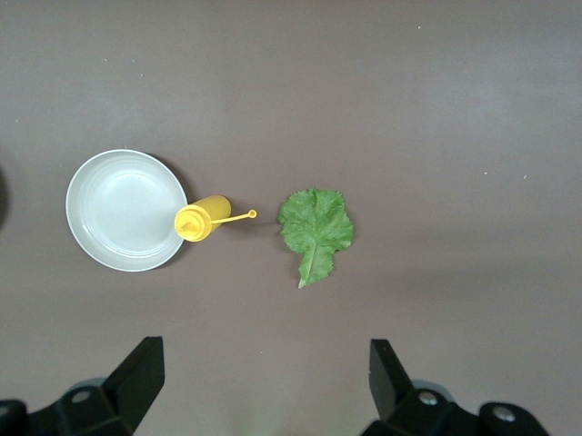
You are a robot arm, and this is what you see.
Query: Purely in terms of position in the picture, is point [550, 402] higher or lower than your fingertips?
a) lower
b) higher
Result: a) lower
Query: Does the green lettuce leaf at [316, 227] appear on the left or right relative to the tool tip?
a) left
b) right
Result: b) right
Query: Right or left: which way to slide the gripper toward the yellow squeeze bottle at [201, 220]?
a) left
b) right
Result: a) left
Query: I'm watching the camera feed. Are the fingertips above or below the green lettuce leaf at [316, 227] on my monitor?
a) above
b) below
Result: b) below
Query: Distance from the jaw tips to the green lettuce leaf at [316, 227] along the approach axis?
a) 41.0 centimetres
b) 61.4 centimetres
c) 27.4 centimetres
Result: a) 41.0 centimetres
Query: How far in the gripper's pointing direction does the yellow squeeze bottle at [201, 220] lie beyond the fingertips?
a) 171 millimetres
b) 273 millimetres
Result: b) 273 millimetres
